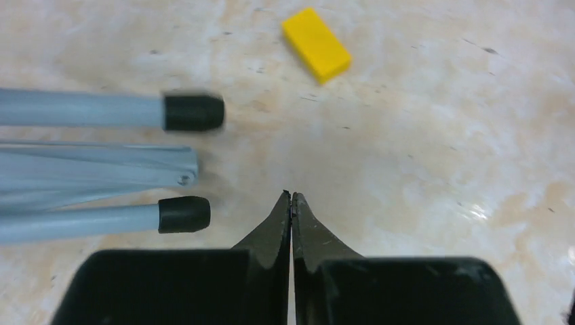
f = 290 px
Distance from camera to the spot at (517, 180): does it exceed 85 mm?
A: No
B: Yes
B

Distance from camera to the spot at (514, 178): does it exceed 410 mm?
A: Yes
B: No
B

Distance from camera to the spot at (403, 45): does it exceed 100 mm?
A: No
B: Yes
B

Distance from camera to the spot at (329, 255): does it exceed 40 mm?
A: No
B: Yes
B

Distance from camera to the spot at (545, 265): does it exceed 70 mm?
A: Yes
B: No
A

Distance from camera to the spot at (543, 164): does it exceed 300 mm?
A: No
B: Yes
A

